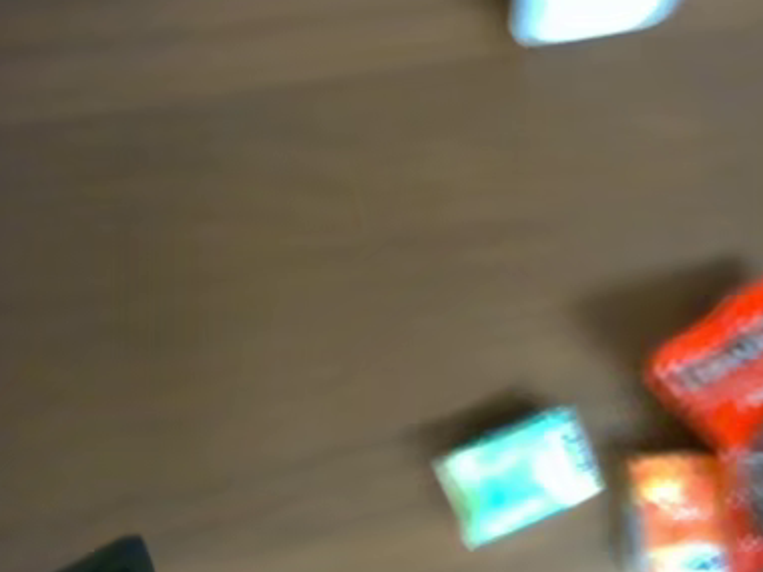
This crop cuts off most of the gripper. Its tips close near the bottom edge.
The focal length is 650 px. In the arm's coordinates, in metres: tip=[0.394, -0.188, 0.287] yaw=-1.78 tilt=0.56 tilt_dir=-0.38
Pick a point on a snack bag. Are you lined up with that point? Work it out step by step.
Snack bag: pixel (677, 532)
Spot straight below the gripper: (427, 437)
Offset right in the image ≈ 0.144 m
Offset up in the image ≈ -0.053 m
Image right, in the arm's axes = (cos(yaw), sin(yaw)) = (cos(-1.78), sin(-1.78)) = (-0.208, -0.978)
Image up, in the arm's axes = (-sin(yaw), cos(yaw)) = (0.978, -0.208)
Move = offset right × image right + offset up × image up = 0.144 × (-0.208, -0.978) + (-0.053) × (0.978, -0.208) = (-0.082, -0.130) m
Target = tip + move = (0.394, -0.188) + (-0.082, -0.130) = (0.312, -0.318) m
Length of the move = √((-0.082)² + (-0.130)²) = 0.154 m
Lined up (within 0.02 m)? 0.154 ≥ 0.02, so no
